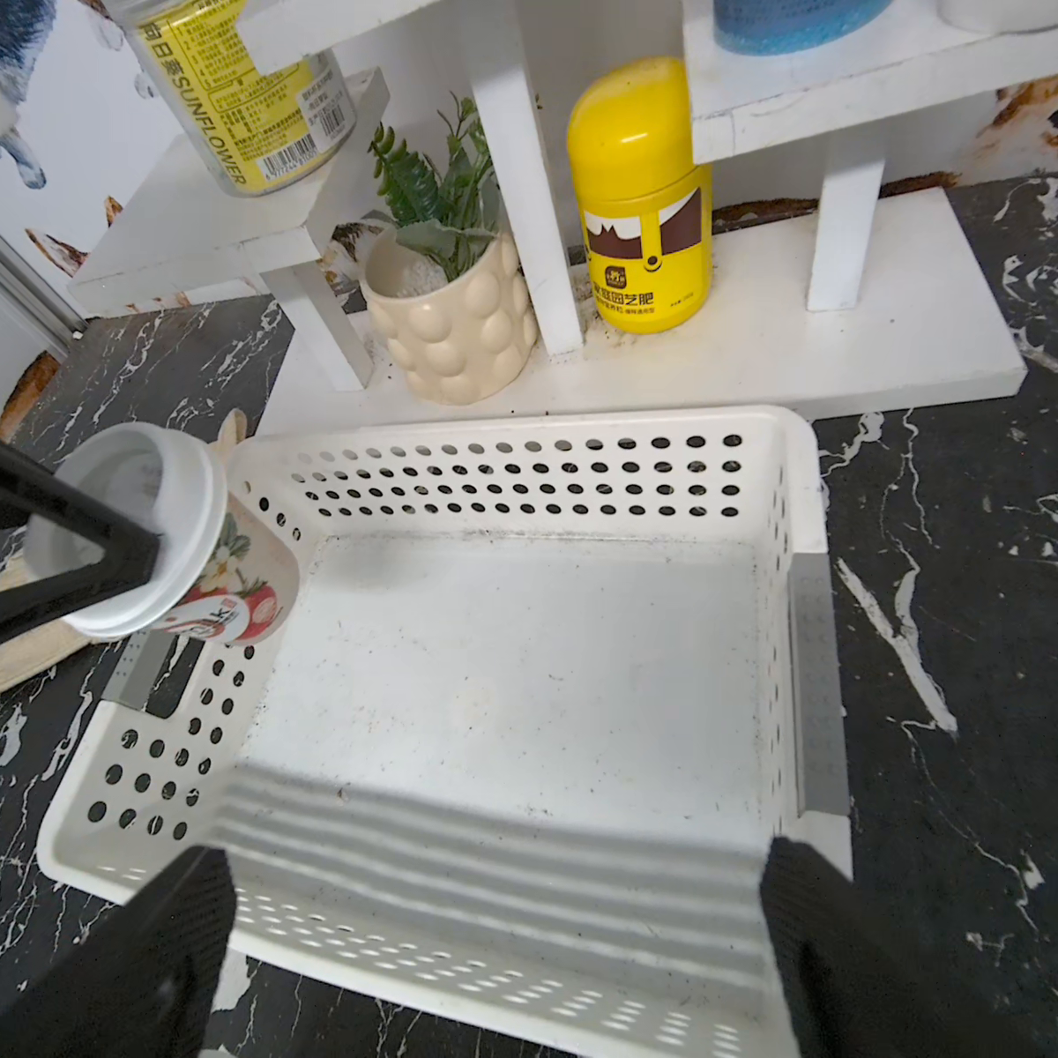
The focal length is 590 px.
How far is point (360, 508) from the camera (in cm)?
36.4
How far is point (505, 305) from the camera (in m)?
0.352
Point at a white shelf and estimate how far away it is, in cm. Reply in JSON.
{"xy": [776, 356], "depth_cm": 33.7}
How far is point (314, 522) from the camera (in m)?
0.381
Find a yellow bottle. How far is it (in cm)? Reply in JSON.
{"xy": [640, 192], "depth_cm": 30.2}
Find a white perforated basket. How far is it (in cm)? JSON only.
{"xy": [502, 661], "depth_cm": 30.9}
